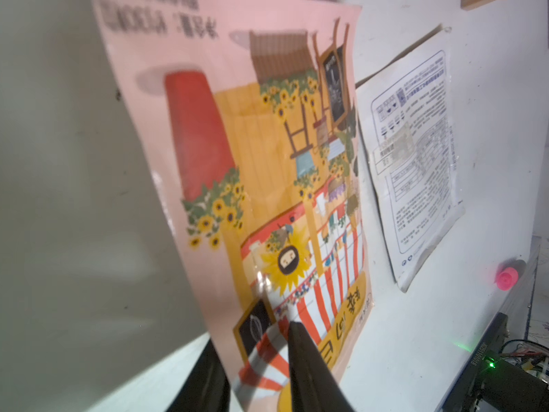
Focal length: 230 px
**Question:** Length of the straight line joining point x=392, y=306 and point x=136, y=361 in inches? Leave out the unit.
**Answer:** 7.1

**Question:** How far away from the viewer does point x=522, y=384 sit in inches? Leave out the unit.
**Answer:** 13.0

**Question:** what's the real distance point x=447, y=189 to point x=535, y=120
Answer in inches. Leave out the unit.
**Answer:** 9.9

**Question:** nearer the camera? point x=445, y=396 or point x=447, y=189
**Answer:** point x=447, y=189

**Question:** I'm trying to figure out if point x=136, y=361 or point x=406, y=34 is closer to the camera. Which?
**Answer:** point x=136, y=361

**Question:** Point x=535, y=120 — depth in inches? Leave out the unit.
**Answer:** 13.0

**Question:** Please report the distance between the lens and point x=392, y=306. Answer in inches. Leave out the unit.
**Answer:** 7.5

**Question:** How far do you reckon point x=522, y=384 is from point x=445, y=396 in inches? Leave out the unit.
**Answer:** 4.2

